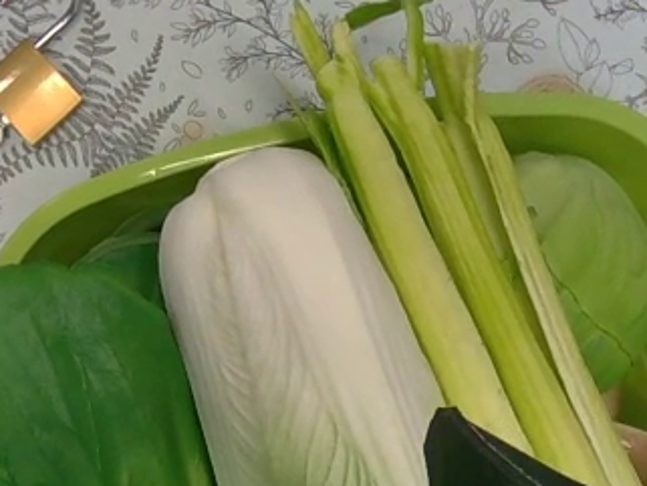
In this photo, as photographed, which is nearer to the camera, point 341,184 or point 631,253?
point 341,184

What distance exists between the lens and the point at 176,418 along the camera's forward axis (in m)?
0.239

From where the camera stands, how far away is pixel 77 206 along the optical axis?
276 millimetres

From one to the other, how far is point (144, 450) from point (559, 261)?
0.496 feet

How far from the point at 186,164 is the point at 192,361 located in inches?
2.96

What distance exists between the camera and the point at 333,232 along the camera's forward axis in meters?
0.238

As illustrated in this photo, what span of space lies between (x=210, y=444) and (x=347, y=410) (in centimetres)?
5.0

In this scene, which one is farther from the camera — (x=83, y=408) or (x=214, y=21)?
(x=214, y=21)

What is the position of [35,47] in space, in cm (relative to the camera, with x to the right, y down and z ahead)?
(-12.5, -8.5, 34.1)

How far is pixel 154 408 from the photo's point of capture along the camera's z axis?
0.767 ft

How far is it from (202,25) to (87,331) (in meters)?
0.185

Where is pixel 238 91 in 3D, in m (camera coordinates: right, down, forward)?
(-0.039, -0.068, 0.364)

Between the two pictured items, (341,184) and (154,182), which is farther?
(154,182)

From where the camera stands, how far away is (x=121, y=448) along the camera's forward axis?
0.735 ft

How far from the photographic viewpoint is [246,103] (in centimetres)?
36.5

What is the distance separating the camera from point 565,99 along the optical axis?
0.987ft

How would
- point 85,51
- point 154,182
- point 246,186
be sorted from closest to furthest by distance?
1. point 246,186
2. point 154,182
3. point 85,51

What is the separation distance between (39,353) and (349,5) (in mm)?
226

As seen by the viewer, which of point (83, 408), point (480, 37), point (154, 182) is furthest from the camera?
point (480, 37)

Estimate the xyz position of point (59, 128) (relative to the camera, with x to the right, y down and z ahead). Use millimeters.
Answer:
(-119, -52, 352)

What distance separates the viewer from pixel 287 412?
0.223 metres

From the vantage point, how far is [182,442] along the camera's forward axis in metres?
0.239

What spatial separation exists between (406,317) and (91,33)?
8.05 inches
